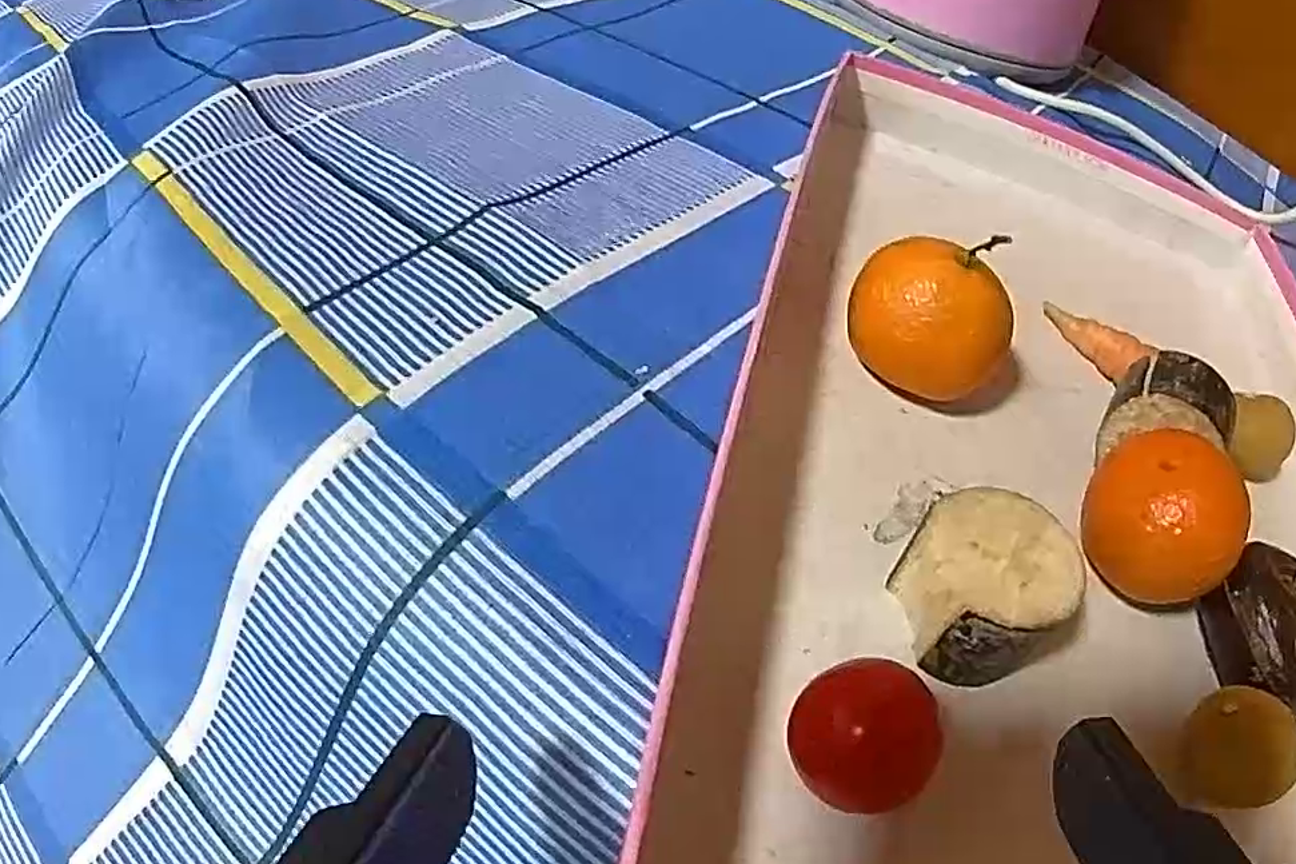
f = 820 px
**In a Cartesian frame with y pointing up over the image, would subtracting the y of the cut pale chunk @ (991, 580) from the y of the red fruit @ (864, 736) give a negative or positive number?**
negative

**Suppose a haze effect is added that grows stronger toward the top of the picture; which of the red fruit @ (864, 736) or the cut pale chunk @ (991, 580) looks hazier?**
the cut pale chunk

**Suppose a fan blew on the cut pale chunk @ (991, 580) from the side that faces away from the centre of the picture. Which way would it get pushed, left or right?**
left

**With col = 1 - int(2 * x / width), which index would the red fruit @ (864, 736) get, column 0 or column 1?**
column 0

